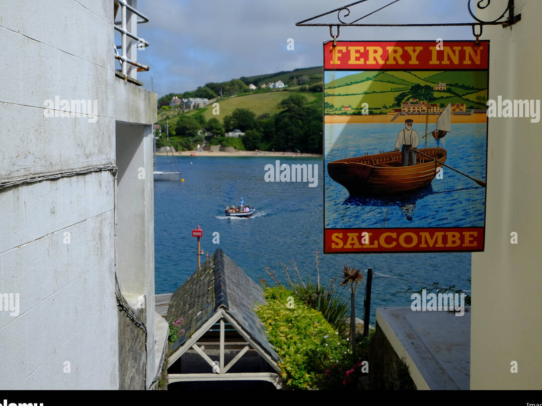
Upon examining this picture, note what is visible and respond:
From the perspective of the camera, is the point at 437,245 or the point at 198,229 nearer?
the point at 437,245

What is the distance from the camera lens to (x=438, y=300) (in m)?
10.4

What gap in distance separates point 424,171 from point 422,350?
3.90m

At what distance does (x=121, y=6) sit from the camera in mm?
7199

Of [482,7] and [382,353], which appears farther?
[382,353]

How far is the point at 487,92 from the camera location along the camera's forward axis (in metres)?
4.81

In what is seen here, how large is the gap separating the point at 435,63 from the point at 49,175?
329cm

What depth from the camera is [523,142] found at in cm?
475

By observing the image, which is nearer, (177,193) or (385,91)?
(385,91)

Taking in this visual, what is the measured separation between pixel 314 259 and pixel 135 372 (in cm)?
3152

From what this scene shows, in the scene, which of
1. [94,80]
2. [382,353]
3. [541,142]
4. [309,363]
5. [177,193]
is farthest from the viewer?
[177,193]

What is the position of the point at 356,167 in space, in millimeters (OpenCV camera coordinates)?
(751, -315, 4895)

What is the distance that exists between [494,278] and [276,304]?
9.08 m

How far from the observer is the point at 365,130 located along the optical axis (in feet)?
15.9

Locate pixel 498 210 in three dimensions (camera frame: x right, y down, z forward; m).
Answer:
(2.12, 0.07, 5.20)

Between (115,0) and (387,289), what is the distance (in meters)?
26.2

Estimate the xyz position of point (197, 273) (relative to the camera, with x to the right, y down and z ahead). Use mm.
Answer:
(-2073, 2000, 16138)

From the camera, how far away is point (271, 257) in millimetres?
41069

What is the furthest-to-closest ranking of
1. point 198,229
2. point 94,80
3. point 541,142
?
point 198,229
point 94,80
point 541,142

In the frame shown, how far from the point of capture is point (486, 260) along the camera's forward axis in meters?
5.56

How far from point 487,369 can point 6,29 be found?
17.1 feet

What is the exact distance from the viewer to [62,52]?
4775mm

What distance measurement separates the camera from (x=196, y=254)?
142 feet
